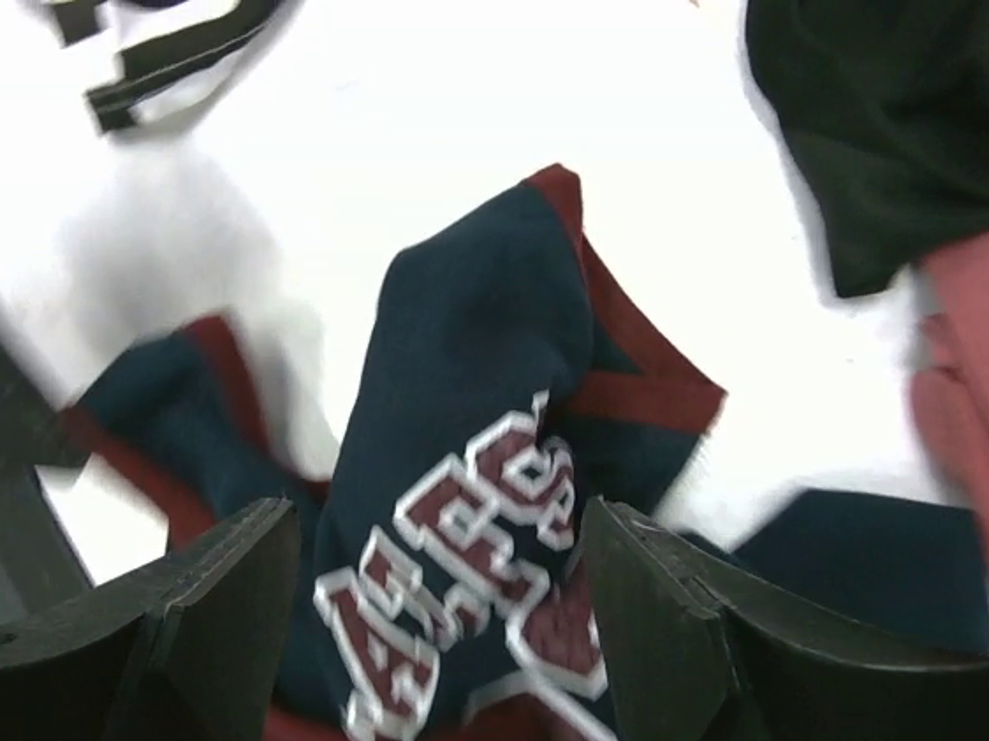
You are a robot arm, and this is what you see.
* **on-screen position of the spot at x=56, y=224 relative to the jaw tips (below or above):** above
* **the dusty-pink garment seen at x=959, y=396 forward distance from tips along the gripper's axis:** 6 centimeters
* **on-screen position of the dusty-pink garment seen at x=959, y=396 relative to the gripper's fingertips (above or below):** above
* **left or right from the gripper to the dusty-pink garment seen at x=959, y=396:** right
